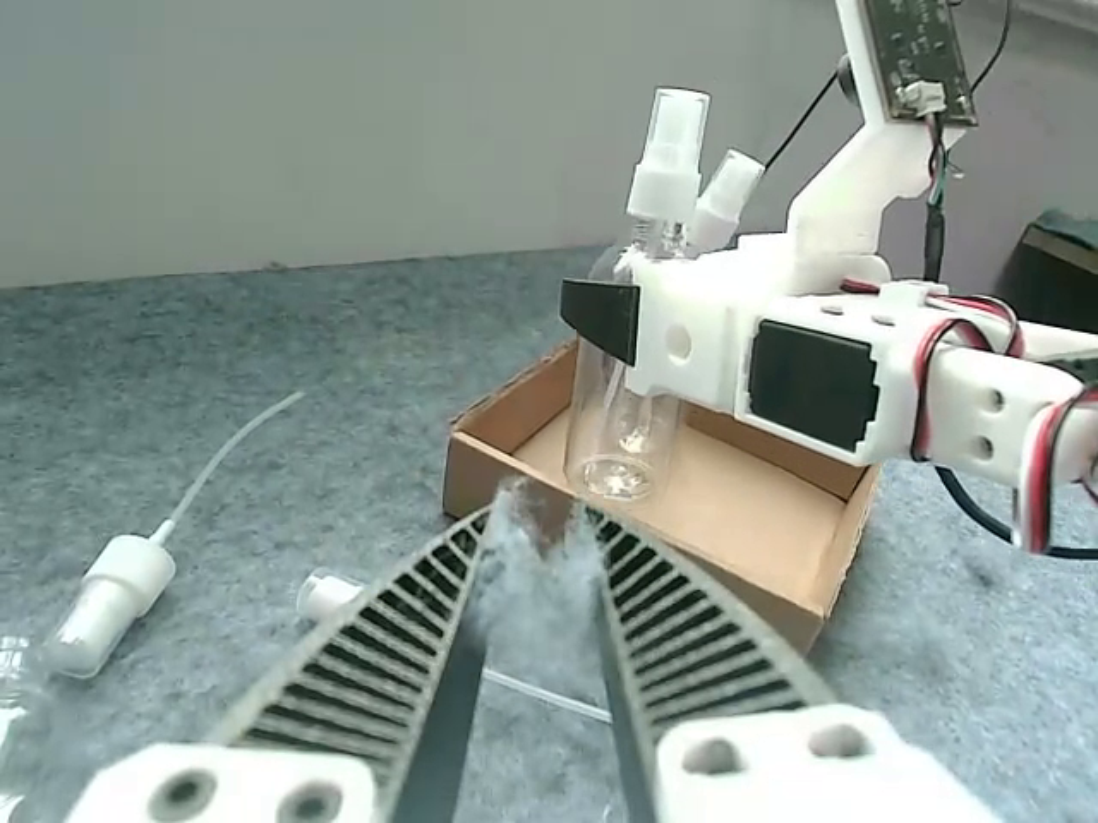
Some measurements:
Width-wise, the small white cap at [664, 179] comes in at 1.8 cm.
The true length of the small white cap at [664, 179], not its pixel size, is 4.1 cm.
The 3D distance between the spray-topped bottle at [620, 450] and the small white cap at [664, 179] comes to 10.3 cm.
